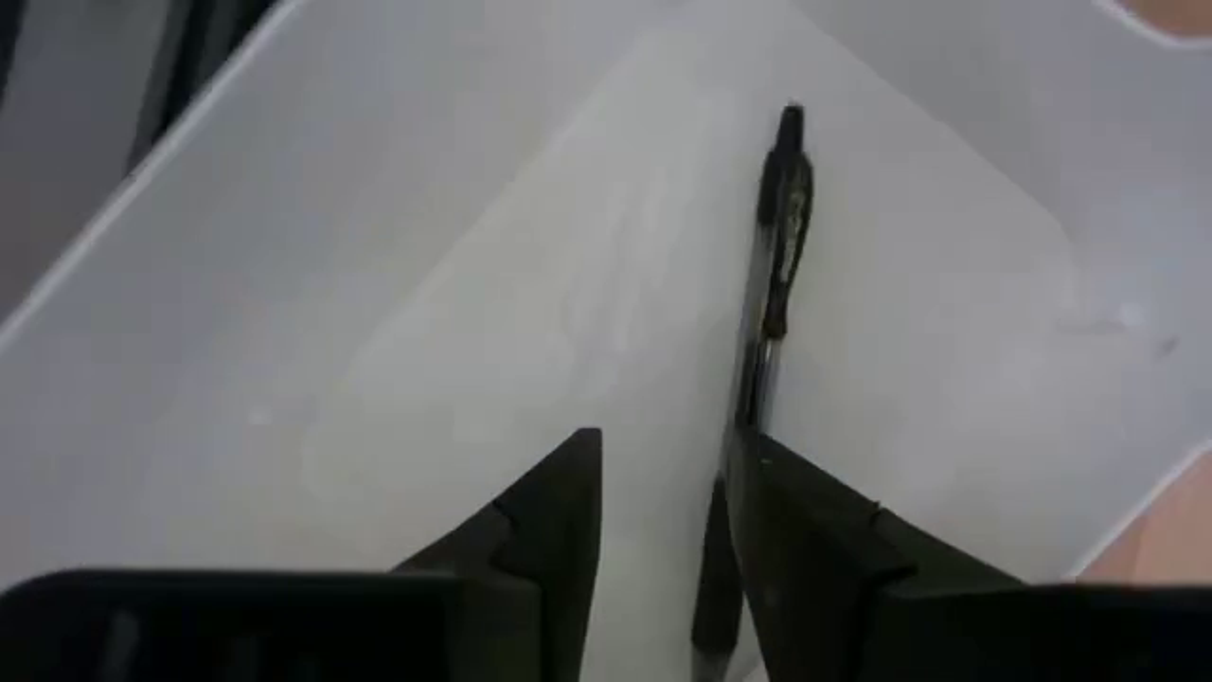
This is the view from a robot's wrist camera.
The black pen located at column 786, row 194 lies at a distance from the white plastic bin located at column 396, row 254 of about 9.8 cm.
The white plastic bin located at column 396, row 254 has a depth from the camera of 15.6 cm.
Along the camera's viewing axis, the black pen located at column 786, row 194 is 14.6 cm out.
